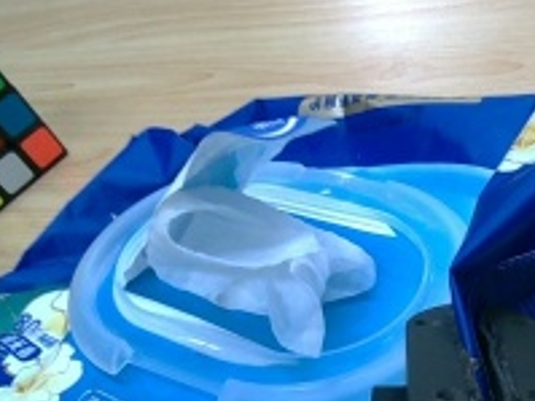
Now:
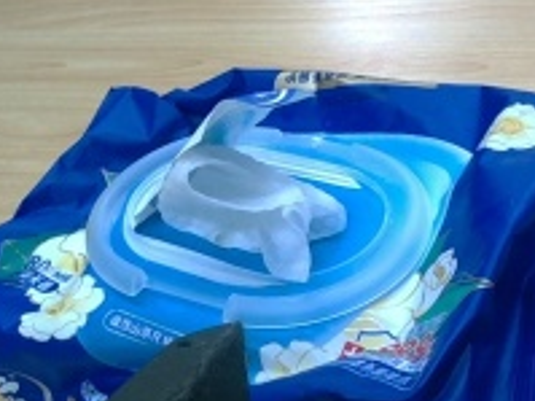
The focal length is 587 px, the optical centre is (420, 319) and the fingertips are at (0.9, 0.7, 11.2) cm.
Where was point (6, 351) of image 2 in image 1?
out of view
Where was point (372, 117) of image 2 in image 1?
[406, 144]
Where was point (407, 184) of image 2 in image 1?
[449, 229]
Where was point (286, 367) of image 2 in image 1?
out of view
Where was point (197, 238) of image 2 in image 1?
[196, 298]
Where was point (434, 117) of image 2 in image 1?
[477, 139]
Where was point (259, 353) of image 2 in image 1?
out of view
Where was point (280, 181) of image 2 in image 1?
[292, 228]
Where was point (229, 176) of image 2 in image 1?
[231, 223]
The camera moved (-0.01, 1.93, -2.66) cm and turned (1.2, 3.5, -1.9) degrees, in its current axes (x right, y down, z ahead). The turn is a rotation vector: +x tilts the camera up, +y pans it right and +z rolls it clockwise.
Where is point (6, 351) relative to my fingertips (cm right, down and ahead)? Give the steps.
Match in image 1: out of view, so can't triangulate
Depth by eye ≈ 16.2 cm
Right of the camera = (x − centre x) × depth / focal length = (6 − 420) × 16.2 / 587 = -11.4 cm
Down from the camera = (y − centre y) × depth / focal length = (351 − 319) × 16.2 / 587 = 0.9 cm
Offset = (right, down, depth) − fingertips = (-11.4, 0.9, 16.2) − (0.9, 0.7, 11.2) = (-12.3, 0.2, 5.0) cm
Would closing now pinch that exact spot? no
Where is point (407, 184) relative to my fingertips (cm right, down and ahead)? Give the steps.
Match in image 1: (449, 229)
Lens distortion: small
With the camera's turn undone = (449, 229) rotated by (-1.2, -3.5, 1.9) degrees = (416, 242)
Shift in y = 242 − 184 = 58 px
Pixels from centre = 242 − 319 = -77 px
Depth = (focal length × move down − pixels from centre × move ahead) / shift = (587 × 1.93 − (-77) × (-2.66)) / 58 = (1132.91 − 204.82) / 58 = 928.09 / 58 = 16.0 cm
Right of the camera = (x − centre x) × depth / focal length = (407 − 420) × 16.0 / 587 = -0.4 cm
Down from the camera = (y − centre y) × depth / focal length = (184 − 319) × 16.0 / 587 = -3.7 cm
Offset = (right, down, depth) − fingertips = (-0.4, -3.7, 16.0) − (0.9, 0.7, 11.2) = (-1.3, -4.4, 4.8) cm
Would closing now pinch that exact spot? no
